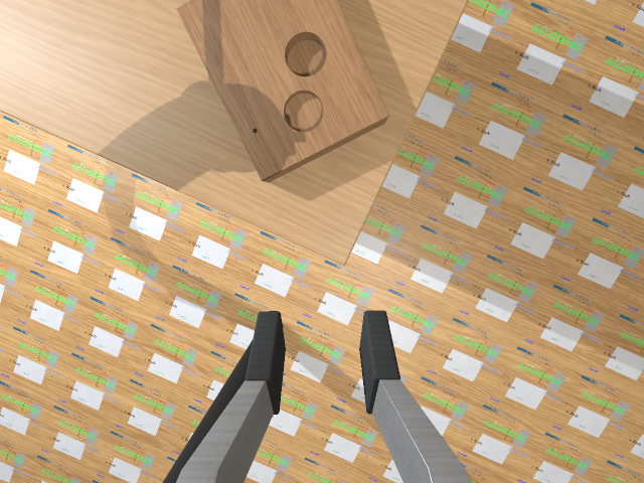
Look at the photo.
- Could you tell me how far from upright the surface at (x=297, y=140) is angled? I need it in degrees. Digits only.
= 90
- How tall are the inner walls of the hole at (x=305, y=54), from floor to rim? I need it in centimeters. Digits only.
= 1.6
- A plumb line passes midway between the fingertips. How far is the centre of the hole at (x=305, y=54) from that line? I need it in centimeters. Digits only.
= 20.6
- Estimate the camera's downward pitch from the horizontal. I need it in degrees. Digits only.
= 82
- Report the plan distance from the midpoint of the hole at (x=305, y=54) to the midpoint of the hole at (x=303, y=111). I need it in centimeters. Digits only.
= 5.6
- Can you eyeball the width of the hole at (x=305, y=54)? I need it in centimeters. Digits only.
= 4.4
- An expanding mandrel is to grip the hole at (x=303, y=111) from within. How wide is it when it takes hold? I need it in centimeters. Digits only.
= 4.3
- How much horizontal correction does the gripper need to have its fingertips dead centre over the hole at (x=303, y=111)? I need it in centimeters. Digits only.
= 15.1
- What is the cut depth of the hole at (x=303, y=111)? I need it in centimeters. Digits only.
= 0.9
